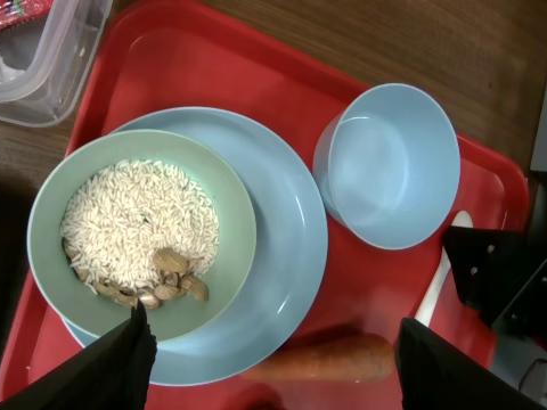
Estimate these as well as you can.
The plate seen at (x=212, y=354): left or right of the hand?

left

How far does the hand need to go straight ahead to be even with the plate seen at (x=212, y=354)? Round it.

about 12 centimeters

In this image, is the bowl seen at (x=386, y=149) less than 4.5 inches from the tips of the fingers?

no

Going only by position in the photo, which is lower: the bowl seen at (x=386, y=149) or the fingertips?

the fingertips

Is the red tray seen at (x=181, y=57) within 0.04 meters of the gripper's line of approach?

no

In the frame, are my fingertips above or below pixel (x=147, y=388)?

above

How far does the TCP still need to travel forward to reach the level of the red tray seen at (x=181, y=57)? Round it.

about 20 centimeters

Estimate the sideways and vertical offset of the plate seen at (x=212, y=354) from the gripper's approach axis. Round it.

left by 4 centimeters, then down by 14 centimeters

